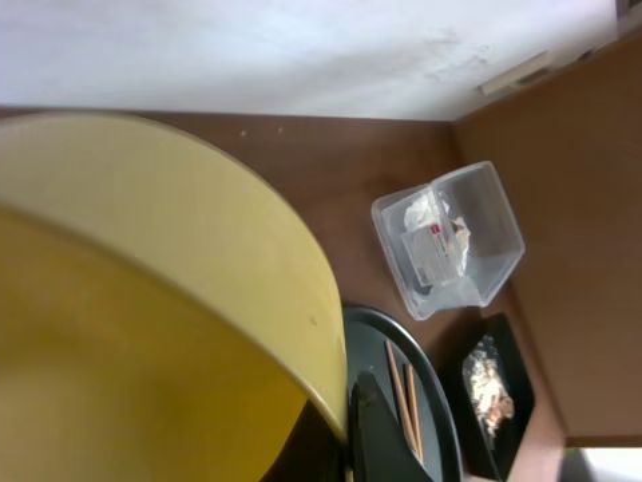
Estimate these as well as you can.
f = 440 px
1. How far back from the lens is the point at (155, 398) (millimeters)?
~152 mm
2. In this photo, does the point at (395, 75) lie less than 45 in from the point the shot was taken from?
yes
